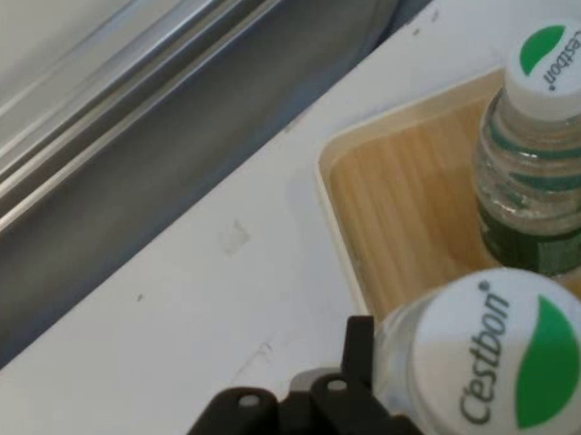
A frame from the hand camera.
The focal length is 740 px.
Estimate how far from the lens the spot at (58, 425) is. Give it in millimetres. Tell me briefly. 463 millimetres or so.
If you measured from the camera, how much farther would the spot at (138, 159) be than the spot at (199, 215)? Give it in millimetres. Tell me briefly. By about 165 millimetres.
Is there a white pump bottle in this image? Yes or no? no
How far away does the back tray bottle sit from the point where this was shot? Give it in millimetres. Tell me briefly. About 270 millimetres from the camera.
